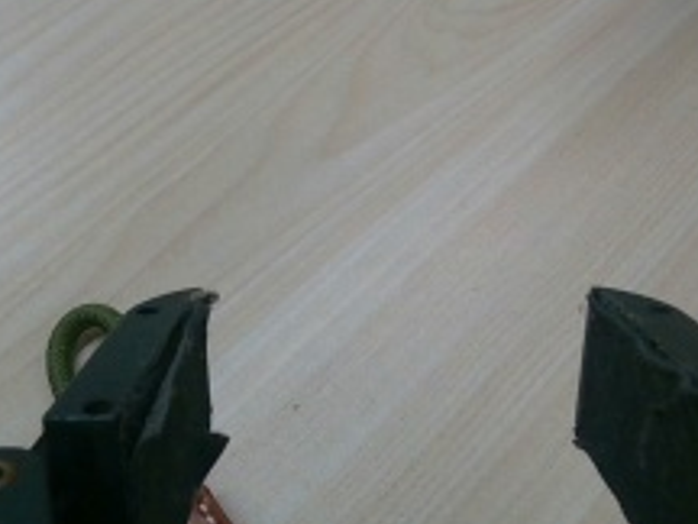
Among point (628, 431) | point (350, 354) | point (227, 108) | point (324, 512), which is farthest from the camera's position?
point (227, 108)

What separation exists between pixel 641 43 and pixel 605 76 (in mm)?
24

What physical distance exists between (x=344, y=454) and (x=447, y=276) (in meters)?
0.064

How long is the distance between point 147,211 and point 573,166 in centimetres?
14.3

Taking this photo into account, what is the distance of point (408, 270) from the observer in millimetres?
218

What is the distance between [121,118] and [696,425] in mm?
220

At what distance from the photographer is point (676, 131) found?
24.9cm

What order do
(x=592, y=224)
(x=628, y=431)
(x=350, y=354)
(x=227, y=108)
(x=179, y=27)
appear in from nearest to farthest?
(x=628, y=431), (x=350, y=354), (x=592, y=224), (x=227, y=108), (x=179, y=27)

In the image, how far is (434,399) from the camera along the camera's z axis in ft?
0.645

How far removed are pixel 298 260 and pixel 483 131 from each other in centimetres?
8.2

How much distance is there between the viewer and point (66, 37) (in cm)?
26.8

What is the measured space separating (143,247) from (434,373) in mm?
99

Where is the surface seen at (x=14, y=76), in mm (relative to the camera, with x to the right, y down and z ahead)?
(-123, -68, 258)

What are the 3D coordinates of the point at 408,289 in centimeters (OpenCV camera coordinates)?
(1.8, 0.9, 21.5)

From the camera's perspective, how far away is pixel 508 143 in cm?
24.4

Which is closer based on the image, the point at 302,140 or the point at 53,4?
the point at 302,140

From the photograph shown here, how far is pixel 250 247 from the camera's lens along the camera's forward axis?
221 mm

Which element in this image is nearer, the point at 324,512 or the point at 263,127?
the point at 324,512

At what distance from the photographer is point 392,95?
0.837 ft

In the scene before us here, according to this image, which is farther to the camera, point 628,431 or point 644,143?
point 644,143

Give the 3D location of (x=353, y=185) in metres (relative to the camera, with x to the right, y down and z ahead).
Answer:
(0.001, -0.025, 0.234)

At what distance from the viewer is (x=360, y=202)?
231mm

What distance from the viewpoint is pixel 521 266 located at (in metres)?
0.219
